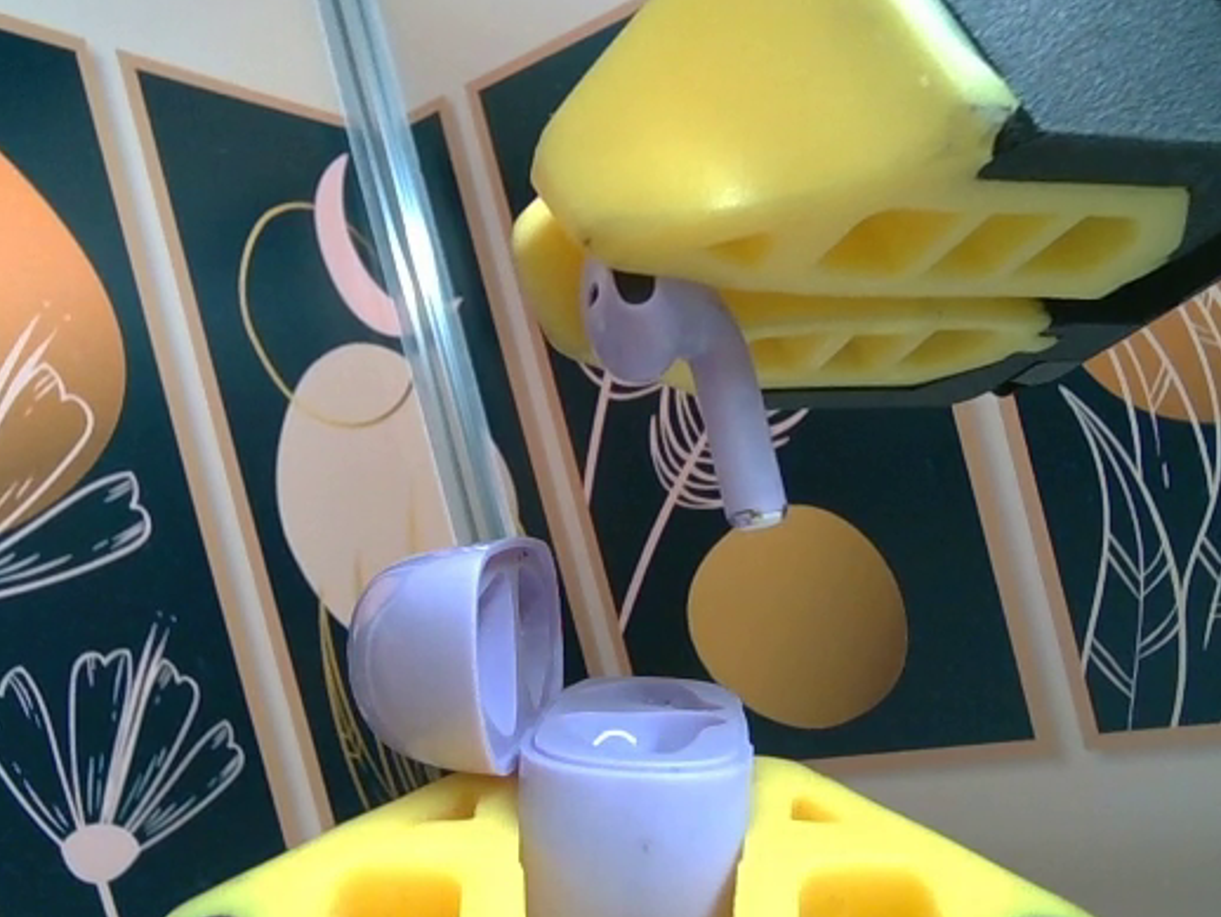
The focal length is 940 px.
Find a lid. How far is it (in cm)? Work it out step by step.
Pixel: (458, 647)
Endpoints: (456, 548), (456, 769)
Apparent size = 769 - 548 = 221 px
Actual size ≈ 2.0 cm
Distance from the camera = focal length × actual size / apparent size = 940 × 2.0 / 221 = 8.5 cm
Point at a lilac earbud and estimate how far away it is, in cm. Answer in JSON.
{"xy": [647, 324], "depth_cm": 8.5}
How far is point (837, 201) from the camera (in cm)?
7.7
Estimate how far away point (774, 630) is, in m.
0.747
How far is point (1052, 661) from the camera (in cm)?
65.9
